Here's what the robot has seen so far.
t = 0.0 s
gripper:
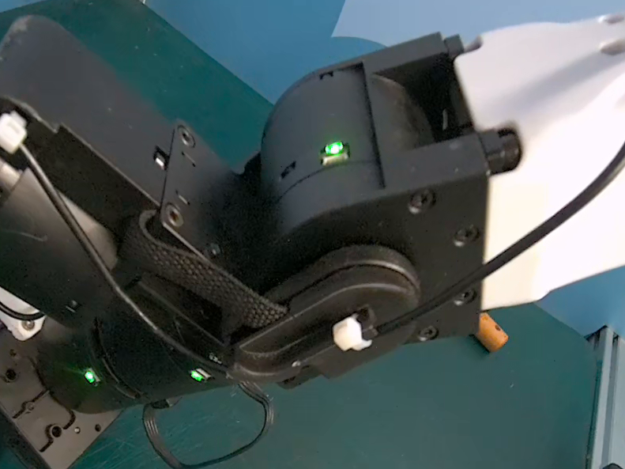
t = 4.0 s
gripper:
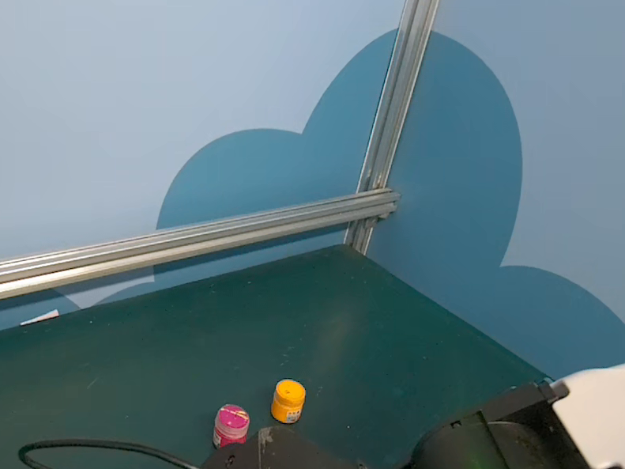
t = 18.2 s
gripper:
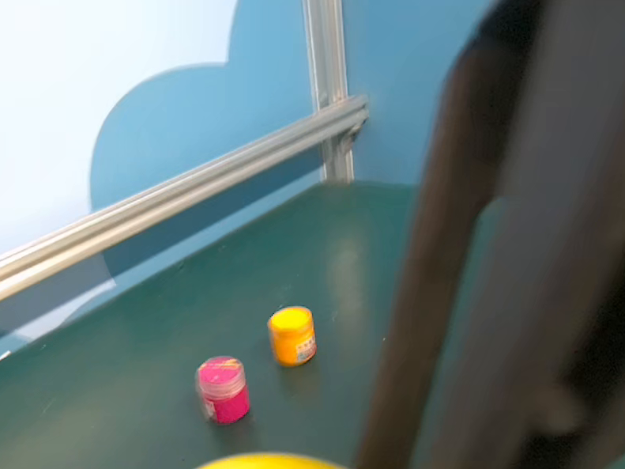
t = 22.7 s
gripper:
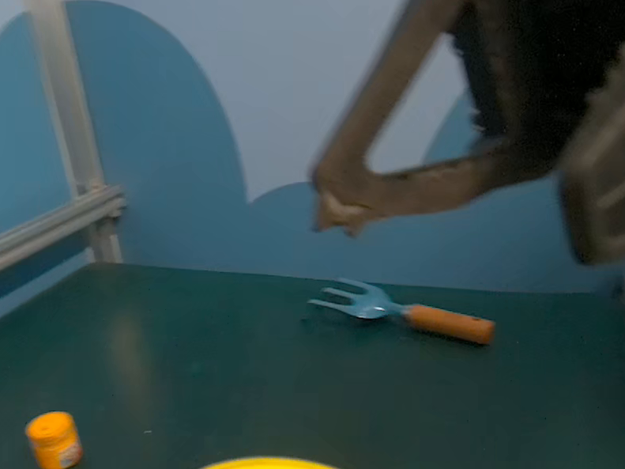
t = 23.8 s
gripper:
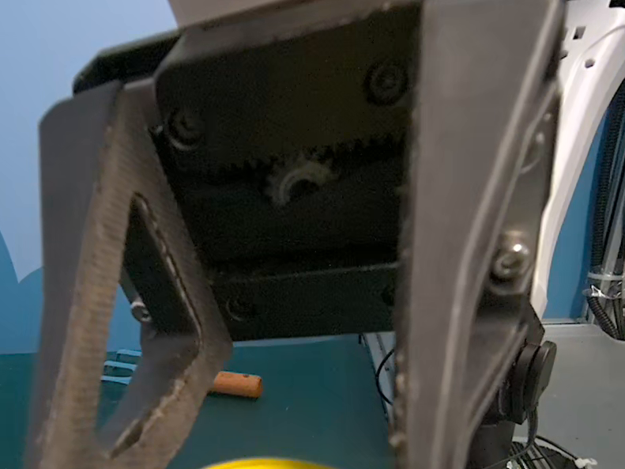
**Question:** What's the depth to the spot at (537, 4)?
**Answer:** 3.9 inches

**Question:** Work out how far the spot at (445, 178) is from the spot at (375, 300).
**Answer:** 2.0 inches

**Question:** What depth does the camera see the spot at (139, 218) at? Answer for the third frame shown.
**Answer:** 23.0 inches

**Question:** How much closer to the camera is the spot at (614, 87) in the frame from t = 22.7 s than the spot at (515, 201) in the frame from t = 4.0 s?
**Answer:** 27.2 inches

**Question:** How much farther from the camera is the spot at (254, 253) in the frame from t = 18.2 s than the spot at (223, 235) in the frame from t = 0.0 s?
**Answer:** 17.2 inches

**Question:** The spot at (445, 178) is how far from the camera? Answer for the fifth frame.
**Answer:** 3.5 inches

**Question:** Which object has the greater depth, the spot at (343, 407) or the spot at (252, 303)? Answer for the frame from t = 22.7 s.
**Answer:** The spot at (252, 303)

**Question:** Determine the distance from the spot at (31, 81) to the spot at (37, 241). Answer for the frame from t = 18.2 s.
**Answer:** 5.5 inches

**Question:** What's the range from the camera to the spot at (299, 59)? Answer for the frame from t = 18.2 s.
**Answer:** 31.1 inches

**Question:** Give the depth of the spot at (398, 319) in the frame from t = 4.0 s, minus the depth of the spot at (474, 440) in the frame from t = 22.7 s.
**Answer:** 14.6 inches

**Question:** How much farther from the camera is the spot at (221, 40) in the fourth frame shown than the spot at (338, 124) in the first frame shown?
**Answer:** 19.7 inches

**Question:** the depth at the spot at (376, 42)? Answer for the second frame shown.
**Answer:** 33.2 inches

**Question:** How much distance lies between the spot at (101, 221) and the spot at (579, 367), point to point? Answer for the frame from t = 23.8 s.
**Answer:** 24.8 inches

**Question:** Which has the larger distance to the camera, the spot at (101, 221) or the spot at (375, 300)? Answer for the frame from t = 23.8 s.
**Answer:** The spot at (375, 300)

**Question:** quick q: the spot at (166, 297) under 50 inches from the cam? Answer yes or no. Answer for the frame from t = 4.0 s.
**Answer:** Yes

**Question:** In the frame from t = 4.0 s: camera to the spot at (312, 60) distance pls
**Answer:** 30.6 inches

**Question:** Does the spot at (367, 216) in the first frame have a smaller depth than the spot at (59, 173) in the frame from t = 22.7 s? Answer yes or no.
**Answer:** Yes

